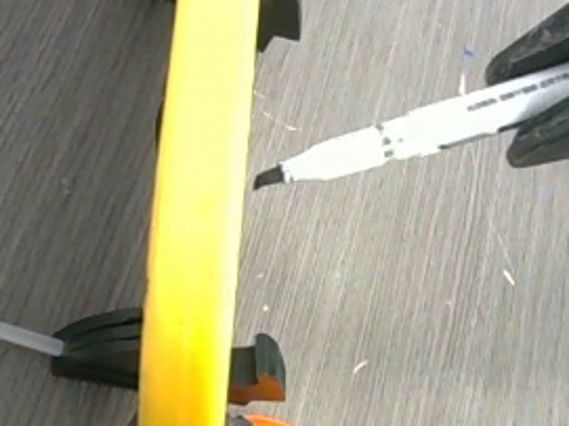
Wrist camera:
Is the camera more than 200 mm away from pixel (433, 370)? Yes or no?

Yes.

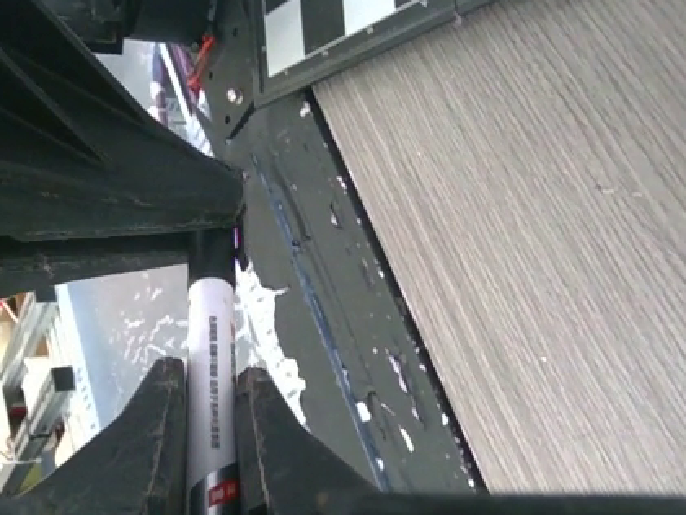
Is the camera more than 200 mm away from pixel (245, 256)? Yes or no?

Yes.

